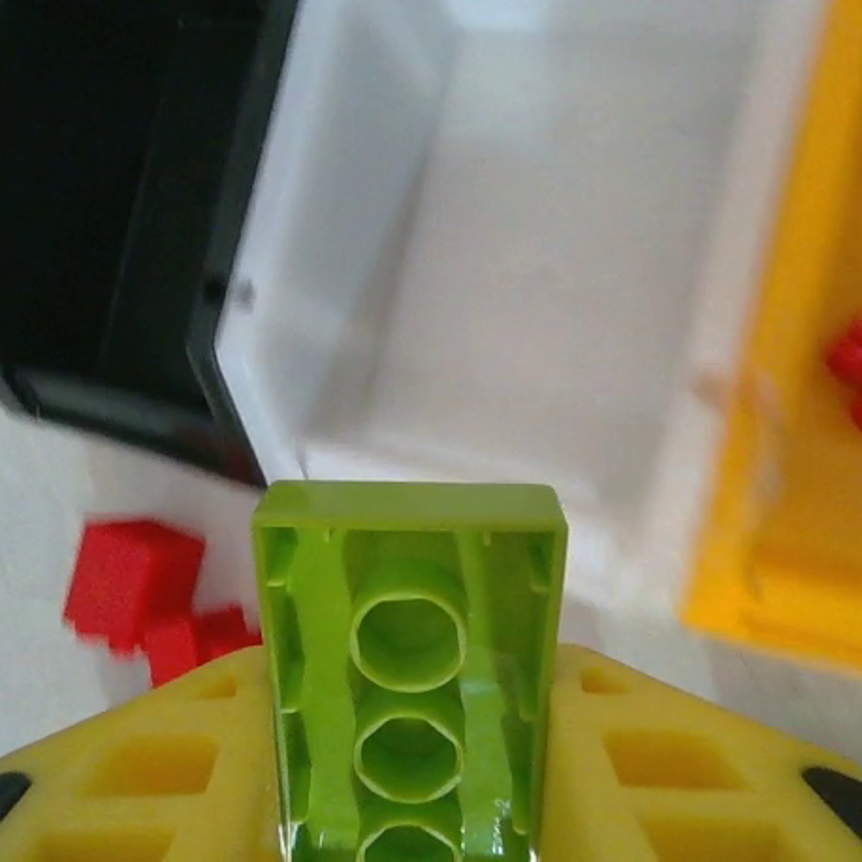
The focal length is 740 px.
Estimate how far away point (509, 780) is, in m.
0.082
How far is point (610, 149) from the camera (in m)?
0.234
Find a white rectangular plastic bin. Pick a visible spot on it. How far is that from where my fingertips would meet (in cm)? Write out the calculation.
Where the fingertips would meet: pixel (409, 691), depth: about 9.3 cm
White rectangular plastic bin: pixel (526, 155), depth: about 24.3 cm
Ahead = object depth - fingertip depth = 24.3 - 9.3 = 15.0 cm
Right of the fingertips: about 4.1 cm
Down from the fingertips: about -12.0 cm
Total distance = sqrt(ahead^2 + right^2 + down^2) = sqrt(15.0^2 + 4.1^2 + (-12.0)^2) = 19.6 cm
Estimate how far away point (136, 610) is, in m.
0.252
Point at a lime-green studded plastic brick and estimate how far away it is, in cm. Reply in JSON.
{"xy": [413, 593], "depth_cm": 7.3}
